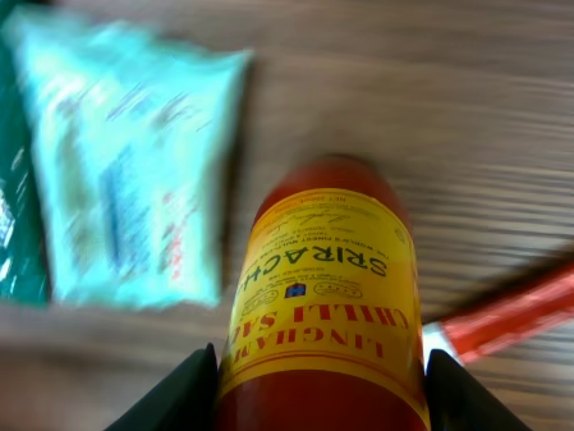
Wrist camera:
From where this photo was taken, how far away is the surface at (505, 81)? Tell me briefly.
It's 15.4 centimeters away.
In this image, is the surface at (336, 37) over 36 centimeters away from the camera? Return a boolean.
False
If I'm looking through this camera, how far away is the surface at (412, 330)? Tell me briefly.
Roughly 9.4 centimeters.
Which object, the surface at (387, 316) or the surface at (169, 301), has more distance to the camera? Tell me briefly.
I'd go with the surface at (169, 301).
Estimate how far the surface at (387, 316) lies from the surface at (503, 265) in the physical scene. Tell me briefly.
Roughly 12.6 centimeters in a straight line.
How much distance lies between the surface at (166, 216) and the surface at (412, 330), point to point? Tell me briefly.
~11.9 centimeters
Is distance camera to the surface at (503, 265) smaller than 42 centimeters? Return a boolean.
True
